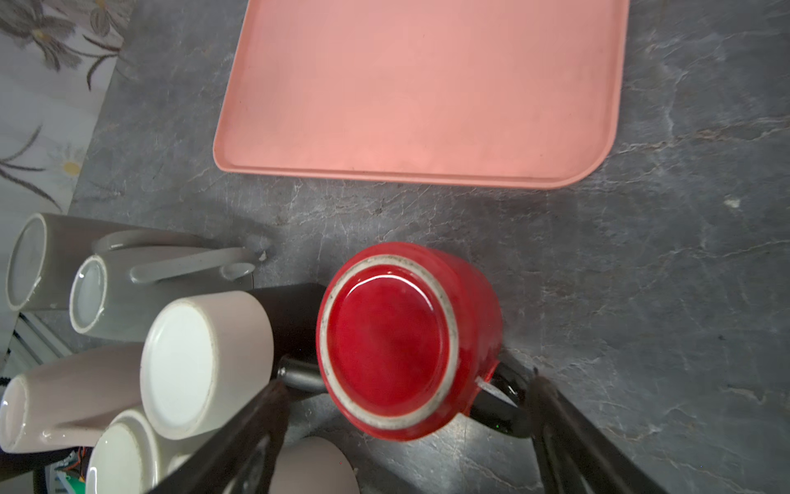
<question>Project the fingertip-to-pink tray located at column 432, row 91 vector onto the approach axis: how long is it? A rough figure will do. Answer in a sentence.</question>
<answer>The pink tray lies ahead of the gripper tips, along the gripper axis, by 194 mm.</answer>
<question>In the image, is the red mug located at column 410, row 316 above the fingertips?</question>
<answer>Yes.</answer>
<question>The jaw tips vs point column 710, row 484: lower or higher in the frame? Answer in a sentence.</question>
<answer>In the frame, the jaw tips appear higher than point column 710, row 484.</answer>
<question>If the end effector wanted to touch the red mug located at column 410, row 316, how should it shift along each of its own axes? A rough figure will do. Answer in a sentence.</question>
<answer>Using the gripper's own axes, the move from the fingertips to the red mug located at column 410, row 316 is 3 mm to the right, 3 mm up and 33 mm forward.</answer>
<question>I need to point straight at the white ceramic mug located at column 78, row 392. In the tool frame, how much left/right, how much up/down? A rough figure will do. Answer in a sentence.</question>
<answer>In the gripper's frame, pointing the fingers straight at the white ceramic mug located at column 78, row 392 calls for a shift of 273 mm to the left and 126 mm down.</answer>
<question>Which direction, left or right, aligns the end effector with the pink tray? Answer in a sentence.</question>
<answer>To line up with the pink tray, the gripper must shift right.</answer>
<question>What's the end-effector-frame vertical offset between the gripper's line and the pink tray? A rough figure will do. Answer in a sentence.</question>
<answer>In the gripper's frame, the pink tray sits relative to its pointing line, up or down, at 85 mm up.</answer>
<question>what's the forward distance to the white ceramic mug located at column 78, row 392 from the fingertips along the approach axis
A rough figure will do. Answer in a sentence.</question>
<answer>The white ceramic mug located at column 78, row 392 lies ahead of the gripper tips, along the gripper axis, by 96 mm.</answer>
